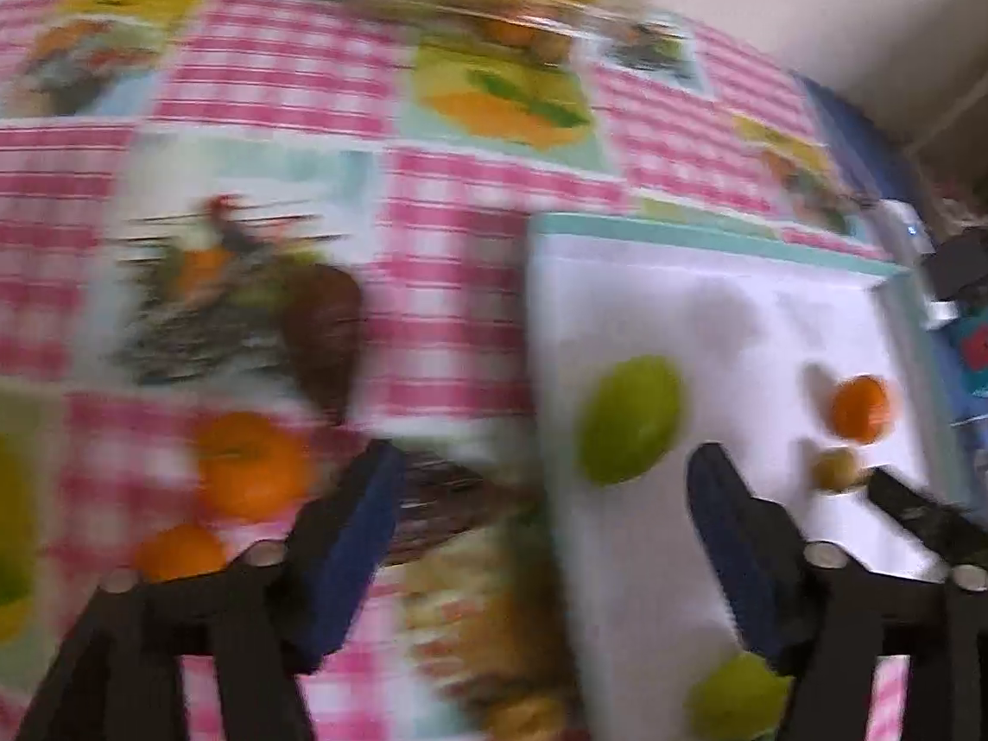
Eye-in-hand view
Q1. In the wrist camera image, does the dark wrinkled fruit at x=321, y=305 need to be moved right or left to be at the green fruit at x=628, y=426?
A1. right

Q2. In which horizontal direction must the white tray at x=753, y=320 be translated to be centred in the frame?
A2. left

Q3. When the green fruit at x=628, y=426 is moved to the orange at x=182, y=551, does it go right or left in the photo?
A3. left

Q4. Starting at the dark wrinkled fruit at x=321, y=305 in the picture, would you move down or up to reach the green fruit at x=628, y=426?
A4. down

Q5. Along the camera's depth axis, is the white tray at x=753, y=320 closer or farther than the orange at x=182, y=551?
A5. farther

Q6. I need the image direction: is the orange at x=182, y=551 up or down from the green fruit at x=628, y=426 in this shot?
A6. down

